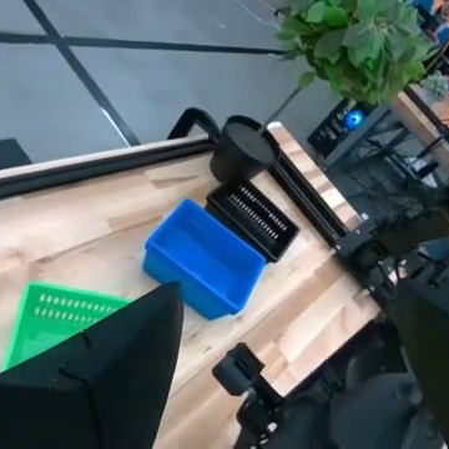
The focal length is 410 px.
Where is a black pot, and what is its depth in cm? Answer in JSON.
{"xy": [246, 151], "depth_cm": 71.5}
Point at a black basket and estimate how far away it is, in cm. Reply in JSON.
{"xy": [241, 206], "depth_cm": 73.7}
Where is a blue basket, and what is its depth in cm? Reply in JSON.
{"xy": [200, 256], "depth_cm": 62.4}
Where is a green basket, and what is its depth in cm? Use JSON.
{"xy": [61, 311], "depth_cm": 44.3}
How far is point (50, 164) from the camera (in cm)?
56.1
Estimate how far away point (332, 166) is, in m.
2.722
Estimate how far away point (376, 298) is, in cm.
84.7
